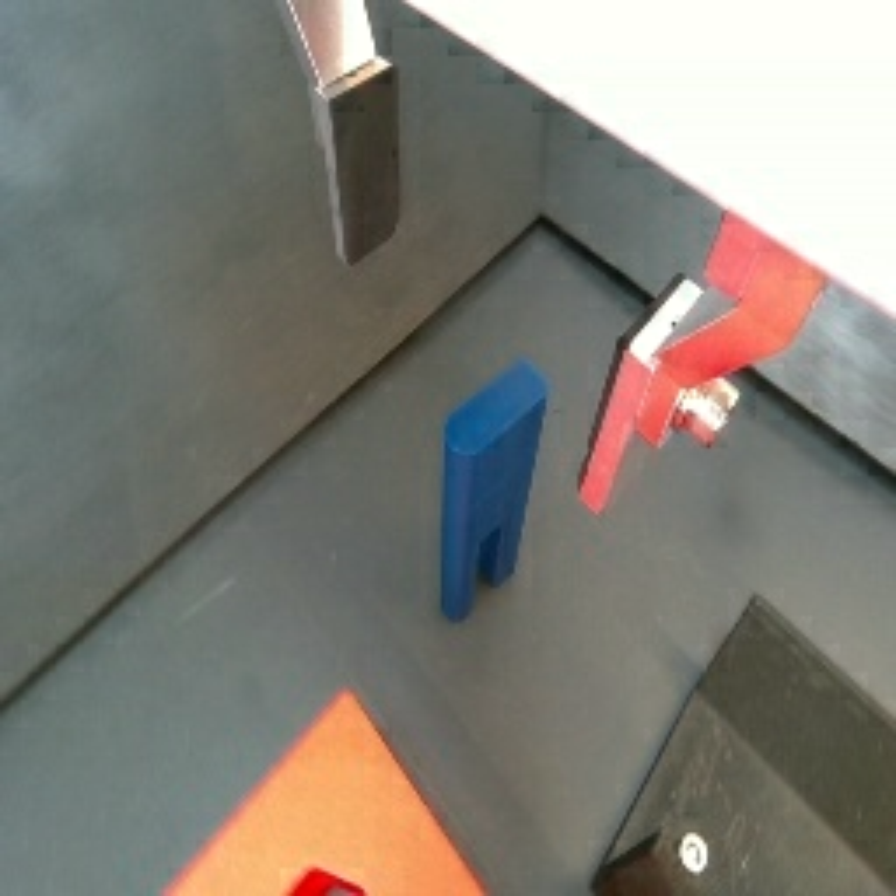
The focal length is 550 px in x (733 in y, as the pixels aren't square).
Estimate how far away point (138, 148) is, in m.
0.25
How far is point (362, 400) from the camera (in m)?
0.32
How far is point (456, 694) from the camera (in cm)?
24.2
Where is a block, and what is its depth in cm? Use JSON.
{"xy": [491, 439], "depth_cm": 17.9}
